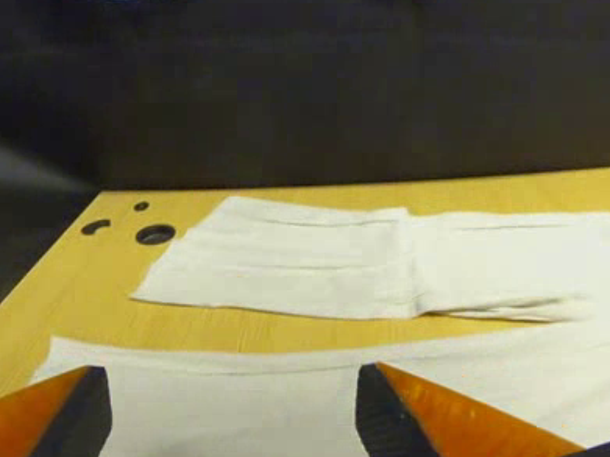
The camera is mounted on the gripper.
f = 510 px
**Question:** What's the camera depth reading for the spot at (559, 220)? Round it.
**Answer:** I'd say 61 cm.

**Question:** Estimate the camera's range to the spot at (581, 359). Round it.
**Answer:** The spot at (581, 359) sits about 38 cm away.

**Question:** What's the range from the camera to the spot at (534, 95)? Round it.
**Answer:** Depth: 61 cm.

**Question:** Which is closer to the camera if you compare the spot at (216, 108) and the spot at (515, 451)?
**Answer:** The spot at (515, 451).

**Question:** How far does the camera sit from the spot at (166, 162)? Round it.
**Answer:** I'd estimate 70 cm.

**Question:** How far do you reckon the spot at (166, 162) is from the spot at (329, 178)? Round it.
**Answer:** Roughly 24 cm in a straight line.

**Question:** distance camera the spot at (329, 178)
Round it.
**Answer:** About 73 cm from the camera.

